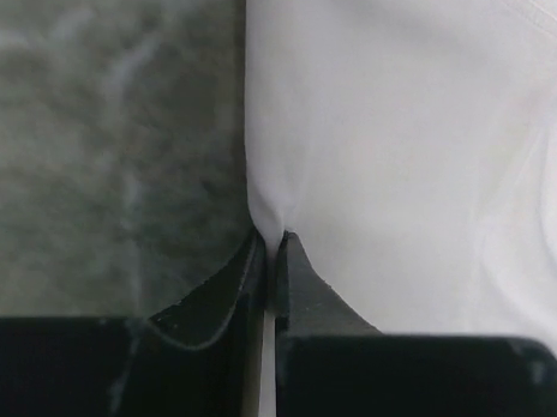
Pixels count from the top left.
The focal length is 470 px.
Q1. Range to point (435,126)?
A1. 16.5 cm

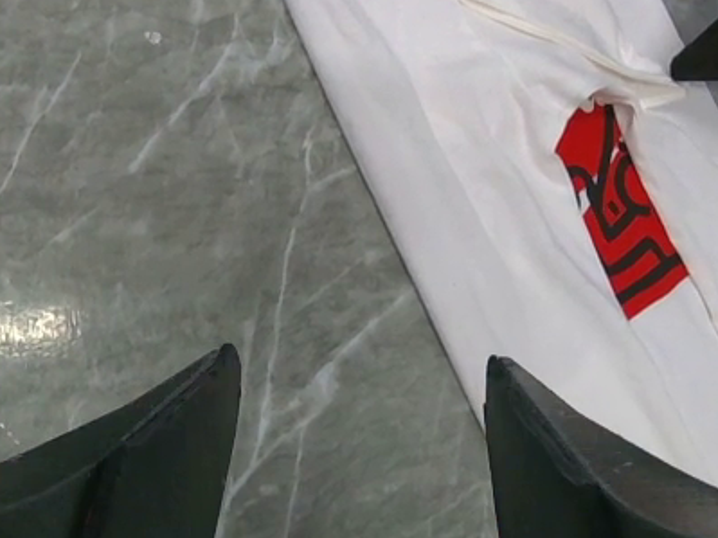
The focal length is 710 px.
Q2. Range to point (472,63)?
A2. 38.8 cm

